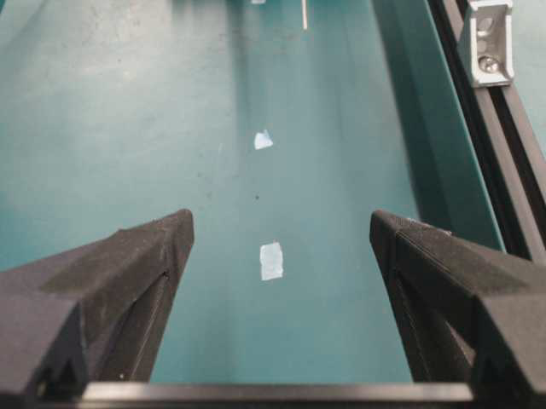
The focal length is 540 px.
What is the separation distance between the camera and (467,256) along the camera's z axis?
113mm

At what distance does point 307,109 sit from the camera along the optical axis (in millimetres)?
297

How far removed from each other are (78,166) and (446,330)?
0.711 ft

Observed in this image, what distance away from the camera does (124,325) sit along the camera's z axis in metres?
0.122

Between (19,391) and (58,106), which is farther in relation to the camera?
(58,106)

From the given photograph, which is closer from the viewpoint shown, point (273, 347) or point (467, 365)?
point (467, 365)

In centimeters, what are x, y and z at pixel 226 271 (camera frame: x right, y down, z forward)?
(-1.7, 3.2, 24.7)

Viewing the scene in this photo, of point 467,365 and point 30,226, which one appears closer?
point 467,365

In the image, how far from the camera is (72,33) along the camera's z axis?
34.7 centimetres

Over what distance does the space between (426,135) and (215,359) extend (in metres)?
0.155

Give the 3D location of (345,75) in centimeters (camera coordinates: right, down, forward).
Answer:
(4.6, -7.1, 30.9)

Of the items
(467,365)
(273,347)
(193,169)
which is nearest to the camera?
(467,365)

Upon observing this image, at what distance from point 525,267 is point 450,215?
0.504ft

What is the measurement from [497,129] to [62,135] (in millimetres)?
222

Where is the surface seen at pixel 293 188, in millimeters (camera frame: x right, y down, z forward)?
(14, -6, 269)

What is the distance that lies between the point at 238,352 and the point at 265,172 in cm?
9.3

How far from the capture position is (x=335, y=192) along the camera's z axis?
266 millimetres

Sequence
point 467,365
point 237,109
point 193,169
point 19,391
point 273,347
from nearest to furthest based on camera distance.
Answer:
point 19,391 < point 467,365 < point 273,347 < point 193,169 < point 237,109

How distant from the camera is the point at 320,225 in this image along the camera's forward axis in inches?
10.09

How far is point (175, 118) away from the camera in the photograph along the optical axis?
0.301 metres

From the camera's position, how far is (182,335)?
23.2 cm

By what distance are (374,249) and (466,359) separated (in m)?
0.043

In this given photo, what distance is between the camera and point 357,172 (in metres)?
0.271
